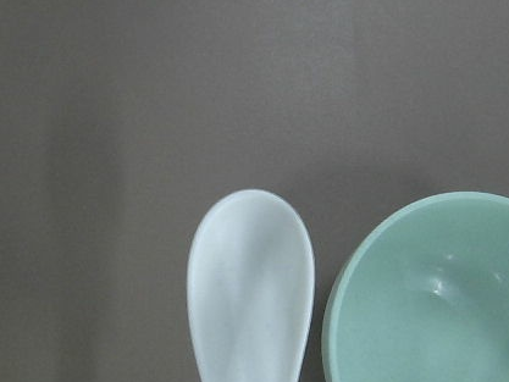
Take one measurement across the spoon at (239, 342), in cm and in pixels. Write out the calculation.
True size ≈ 3.5 cm
Edges: (192, 342), (306, 342)
Apparent size = 306 − 192 = 114 px
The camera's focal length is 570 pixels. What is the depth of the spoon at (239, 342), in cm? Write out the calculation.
Distance from the camera = focal length × true size / apparent size = 570 × 3.5 / 114 = 17.5 cm
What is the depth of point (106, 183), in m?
0.280
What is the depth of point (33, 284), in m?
0.266
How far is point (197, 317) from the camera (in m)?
0.174
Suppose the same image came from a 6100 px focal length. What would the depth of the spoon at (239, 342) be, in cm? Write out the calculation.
Distance from the camera = focal length × true size / apparent size = 6100 × 3.5 / 114 = 187.3 cm
